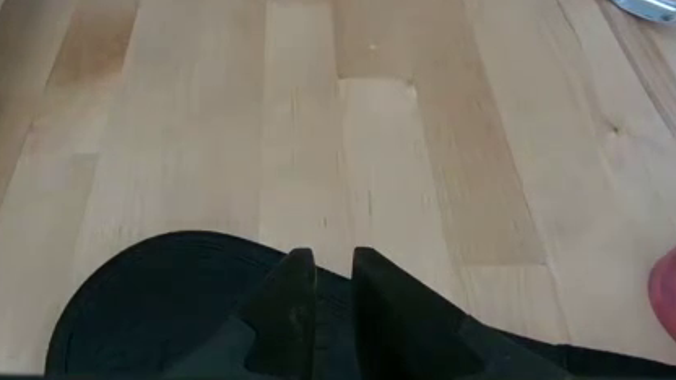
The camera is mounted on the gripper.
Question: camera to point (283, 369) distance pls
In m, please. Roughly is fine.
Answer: 0.06 meters.

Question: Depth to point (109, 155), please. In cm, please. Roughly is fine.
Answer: 29 centimeters.

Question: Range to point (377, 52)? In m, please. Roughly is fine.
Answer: 0.35 meters.

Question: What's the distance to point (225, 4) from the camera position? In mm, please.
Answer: 372 millimeters.

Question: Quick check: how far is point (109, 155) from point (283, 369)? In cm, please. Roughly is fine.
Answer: 26 centimeters.

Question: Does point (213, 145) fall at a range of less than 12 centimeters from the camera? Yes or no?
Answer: No.

